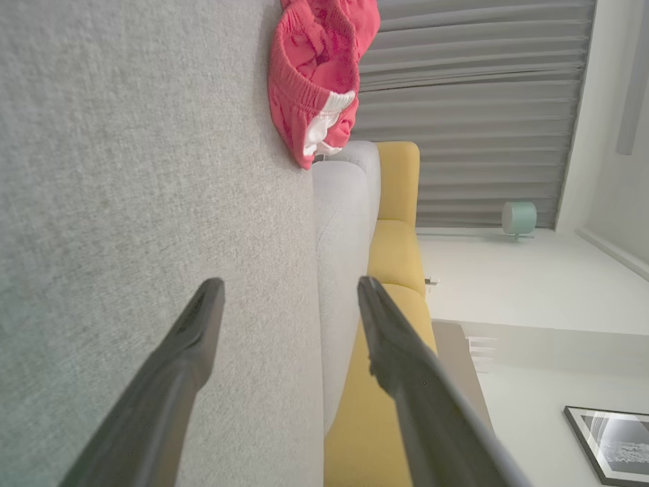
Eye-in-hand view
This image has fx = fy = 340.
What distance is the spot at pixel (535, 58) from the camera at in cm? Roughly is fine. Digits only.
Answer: 325
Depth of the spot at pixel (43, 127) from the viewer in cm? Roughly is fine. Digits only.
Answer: 8
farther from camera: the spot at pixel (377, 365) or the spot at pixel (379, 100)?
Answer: spot at pixel (379, 100)
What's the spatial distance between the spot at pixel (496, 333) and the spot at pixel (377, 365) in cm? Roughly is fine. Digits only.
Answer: 223
